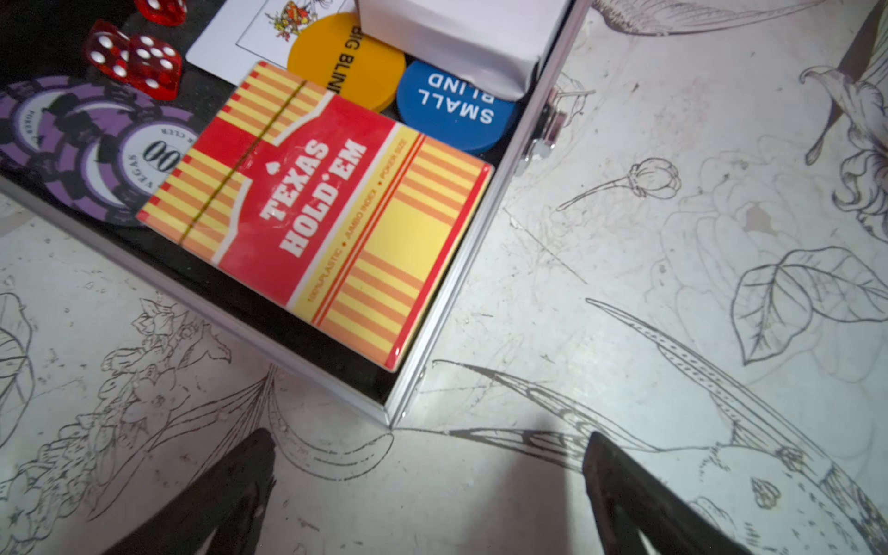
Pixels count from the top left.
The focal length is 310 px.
Question: Sideways, where's the yellow button at (x=340, y=58) compared to the fingertips?
Answer: 0.036 m left

Question: Sideways, where's the blue button at (x=445, y=108) compared to the fingertips?
Answer: 0.005 m right

Question: Along the gripper's pointing direction, how far is the fingertip plane from the yellow button at (x=340, y=58)?
Answer: 0.084 m

Question: In the approach direction, what's the distance between the fingertips and the blue button at (x=445, y=108)?
Answer: 0.063 m

